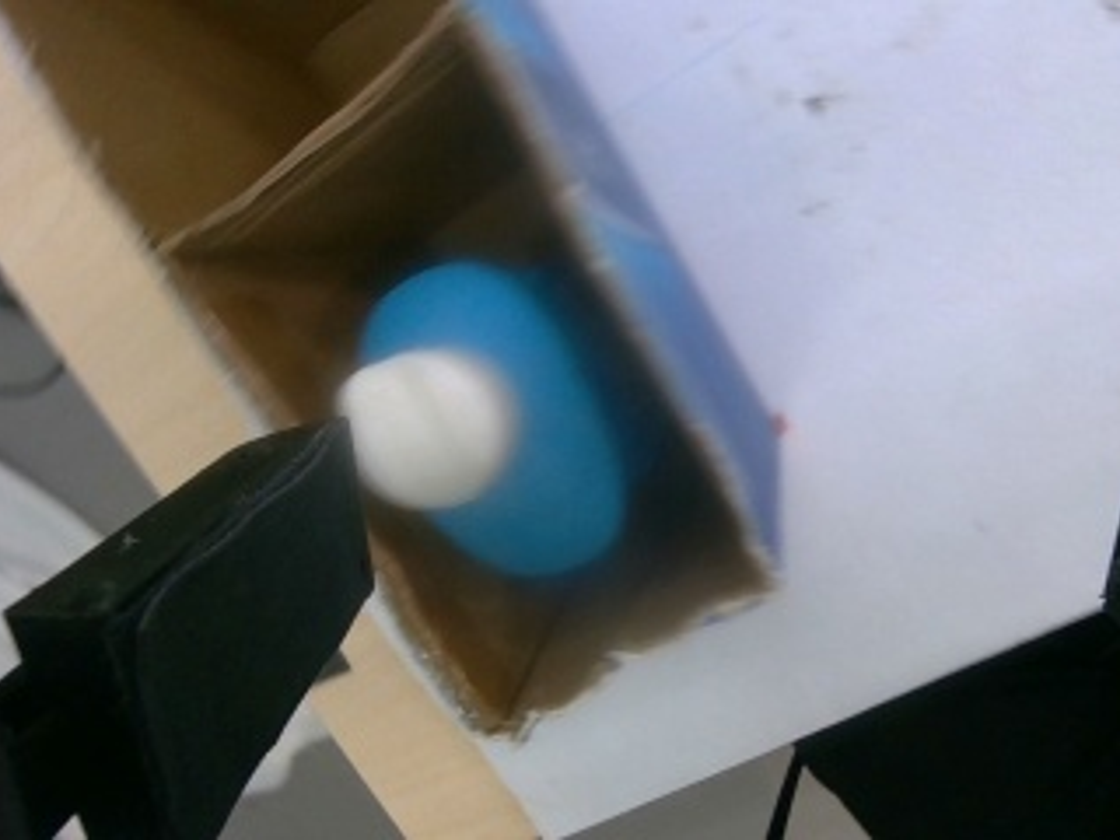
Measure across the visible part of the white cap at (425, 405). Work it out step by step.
Real size: about 3.2 cm
Opposite edges: (408, 351), (455, 501)
Size in pixels = sqrt((455 - 408)^2 + (501 - 351)^2) = 157 px
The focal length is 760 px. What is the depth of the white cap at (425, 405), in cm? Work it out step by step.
Distance = focal length * real size / size in pixels = 760 * 3.2 / 157 = 15.5 cm
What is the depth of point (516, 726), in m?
0.206
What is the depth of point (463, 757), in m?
0.409
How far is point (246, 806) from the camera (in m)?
1.272
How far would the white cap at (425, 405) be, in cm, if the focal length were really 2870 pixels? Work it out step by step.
Distance = focal length * real size / size in pixels = 2870 * 3.2 / 157 = 58.5 cm
